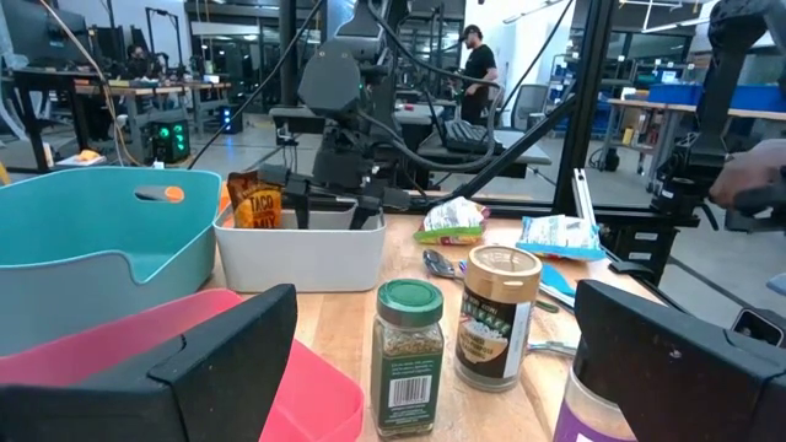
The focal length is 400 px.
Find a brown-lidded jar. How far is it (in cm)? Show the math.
Pixel: (498, 318)
Edges: (479, 388), (508, 247)
Size in pixels = sqrt((508 - 479)**2 + (388 - 247)**2) = 144 px
Physical size ~ 11.9 cm
Distance = focal length * physical size / size in pixels = 400 * 11.9 / 144 = 33.1 cm
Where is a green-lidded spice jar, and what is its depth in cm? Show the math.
Pixel: (405, 357)
Edges: (373, 357), (441, 360)
Size in pixels = sqrt((441 - 373)**2 + (360 - 357)**2) = 68 px
Physical size ~ 4.6 cm
Distance = focal length * physical size / size in pixels = 400 * 4.6 / 68 = 27.1 cm
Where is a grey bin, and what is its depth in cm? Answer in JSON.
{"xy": [301, 251], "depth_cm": 43.6}
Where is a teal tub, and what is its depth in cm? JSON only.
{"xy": [100, 233], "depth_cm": 49.1}
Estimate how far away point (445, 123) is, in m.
1.284
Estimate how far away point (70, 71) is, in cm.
354.5
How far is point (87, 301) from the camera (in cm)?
27.5
